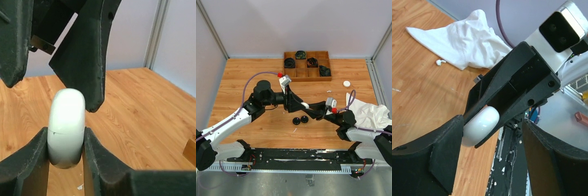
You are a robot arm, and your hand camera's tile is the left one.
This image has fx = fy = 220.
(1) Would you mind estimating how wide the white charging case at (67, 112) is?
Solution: 2.0 centimeters
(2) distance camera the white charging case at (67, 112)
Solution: 11.6 centimeters
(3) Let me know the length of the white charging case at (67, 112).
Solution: 4.6 centimeters
